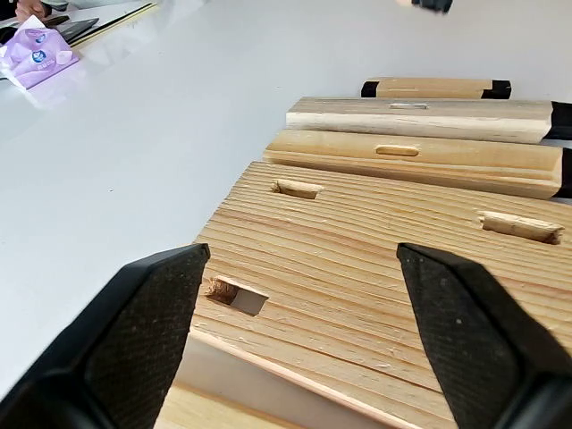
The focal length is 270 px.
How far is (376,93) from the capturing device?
0.904 ft

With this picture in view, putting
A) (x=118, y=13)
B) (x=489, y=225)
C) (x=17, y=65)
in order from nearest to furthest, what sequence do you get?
(x=489, y=225)
(x=17, y=65)
(x=118, y=13)

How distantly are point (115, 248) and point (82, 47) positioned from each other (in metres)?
0.674

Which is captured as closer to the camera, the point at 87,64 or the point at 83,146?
the point at 83,146

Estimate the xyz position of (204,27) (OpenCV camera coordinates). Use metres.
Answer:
(-0.175, -0.396, 0.525)

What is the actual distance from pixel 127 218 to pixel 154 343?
22.0cm

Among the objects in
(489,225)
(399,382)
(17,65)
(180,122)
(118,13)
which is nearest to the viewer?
(399,382)

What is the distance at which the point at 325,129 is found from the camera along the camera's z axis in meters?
0.250

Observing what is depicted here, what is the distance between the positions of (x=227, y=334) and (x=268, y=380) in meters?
0.031

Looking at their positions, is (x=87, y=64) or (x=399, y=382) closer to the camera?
(x=399, y=382)

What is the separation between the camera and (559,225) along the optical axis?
5.66 inches

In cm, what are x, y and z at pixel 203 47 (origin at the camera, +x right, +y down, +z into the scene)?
(-15.5, -31.2, 46.0)

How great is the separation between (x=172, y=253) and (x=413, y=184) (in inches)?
6.09

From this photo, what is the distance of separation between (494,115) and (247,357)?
0.240 m

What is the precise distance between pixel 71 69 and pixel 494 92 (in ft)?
2.340

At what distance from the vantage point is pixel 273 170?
210 mm

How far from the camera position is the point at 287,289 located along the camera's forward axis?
0.492 feet

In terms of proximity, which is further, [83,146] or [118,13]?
[118,13]

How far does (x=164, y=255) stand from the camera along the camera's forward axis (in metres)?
0.078

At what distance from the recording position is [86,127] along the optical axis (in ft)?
1.204

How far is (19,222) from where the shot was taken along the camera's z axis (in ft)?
0.888

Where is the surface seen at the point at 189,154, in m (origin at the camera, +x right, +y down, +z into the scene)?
(-0.112, -0.083, 0.287)

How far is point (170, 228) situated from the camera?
228mm
